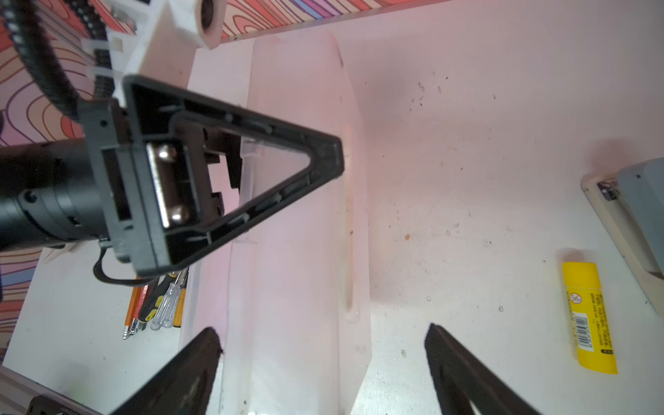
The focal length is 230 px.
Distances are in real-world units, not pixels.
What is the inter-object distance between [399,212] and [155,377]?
31.2 centimetres

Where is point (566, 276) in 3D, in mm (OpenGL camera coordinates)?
(272, -71, -254)

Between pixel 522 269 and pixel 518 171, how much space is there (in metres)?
0.12

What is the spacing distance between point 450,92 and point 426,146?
0.299ft

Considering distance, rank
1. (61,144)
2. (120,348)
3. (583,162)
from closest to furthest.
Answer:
(61,144) < (583,162) < (120,348)

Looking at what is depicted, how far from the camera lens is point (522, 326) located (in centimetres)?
26.3

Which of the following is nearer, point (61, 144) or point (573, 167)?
point (61, 144)

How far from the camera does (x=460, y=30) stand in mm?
374

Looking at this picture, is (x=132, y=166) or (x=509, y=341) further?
(x=509, y=341)

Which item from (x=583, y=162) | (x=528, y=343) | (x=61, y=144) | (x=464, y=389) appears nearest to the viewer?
(x=464, y=389)

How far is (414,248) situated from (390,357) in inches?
5.20

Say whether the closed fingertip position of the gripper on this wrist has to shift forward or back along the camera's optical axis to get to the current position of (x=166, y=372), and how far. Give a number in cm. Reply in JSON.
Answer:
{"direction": "back", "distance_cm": 2.5}

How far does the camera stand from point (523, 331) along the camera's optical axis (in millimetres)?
261

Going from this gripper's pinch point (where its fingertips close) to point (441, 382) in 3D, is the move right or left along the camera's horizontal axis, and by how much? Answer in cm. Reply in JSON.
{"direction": "right", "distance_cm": 4.5}

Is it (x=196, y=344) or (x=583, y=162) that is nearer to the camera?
(x=196, y=344)

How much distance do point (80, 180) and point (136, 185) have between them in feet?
0.20

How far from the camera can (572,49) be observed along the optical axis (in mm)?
319

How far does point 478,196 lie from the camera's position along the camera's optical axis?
307 millimetres

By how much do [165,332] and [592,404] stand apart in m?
0.56

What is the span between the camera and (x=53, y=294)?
19.41 inches

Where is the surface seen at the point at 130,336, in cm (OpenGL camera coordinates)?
(-33.4, -21.6, -41.4)

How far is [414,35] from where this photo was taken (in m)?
0.40

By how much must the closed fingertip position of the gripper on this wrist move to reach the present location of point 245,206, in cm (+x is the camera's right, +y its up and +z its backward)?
(-2.9, 5.0, -0.1)

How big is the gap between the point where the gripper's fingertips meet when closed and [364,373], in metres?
0.25

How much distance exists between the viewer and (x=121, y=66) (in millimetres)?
120

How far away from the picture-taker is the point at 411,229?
1.054 ft

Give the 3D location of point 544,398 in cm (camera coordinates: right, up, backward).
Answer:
(23.7, -18.8, -24.4)
